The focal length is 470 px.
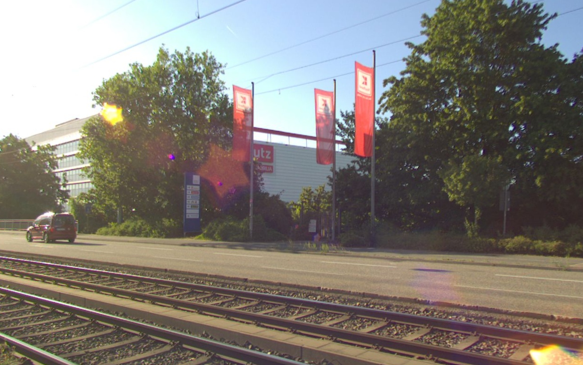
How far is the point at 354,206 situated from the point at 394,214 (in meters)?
2.60

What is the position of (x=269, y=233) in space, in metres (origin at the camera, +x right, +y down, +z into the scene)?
(-1.57, 3.46, 32.64)

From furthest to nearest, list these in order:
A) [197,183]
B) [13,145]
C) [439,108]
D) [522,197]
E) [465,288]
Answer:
[13,145], [197,183], [439,108], [522,197], [465,288]

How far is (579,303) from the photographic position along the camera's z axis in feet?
29.2

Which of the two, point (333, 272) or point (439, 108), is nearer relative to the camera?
point (333, 272)

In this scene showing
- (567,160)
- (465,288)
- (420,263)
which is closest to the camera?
(465,288)

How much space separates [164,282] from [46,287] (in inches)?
111

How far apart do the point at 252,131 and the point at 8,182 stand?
2140 inches

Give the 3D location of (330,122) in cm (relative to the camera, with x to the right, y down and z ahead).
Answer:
(239, -362, 2955)

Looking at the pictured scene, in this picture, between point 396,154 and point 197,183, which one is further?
point 197,183

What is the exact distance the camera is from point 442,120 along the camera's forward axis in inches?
1212

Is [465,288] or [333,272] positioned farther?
[333,272]

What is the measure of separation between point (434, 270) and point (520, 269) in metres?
3.07

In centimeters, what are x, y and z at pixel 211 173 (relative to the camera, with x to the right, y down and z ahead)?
(-699, -80, 4077)

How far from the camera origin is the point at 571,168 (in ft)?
73.5

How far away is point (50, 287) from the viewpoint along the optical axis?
1116 cm

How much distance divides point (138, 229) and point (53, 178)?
4170 cm

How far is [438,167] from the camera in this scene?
83.9 feet

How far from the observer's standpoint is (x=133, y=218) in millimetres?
44481

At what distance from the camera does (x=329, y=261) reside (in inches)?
751

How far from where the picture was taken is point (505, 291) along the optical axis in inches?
409

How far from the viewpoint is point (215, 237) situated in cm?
3130

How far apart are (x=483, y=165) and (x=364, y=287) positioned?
11886mm
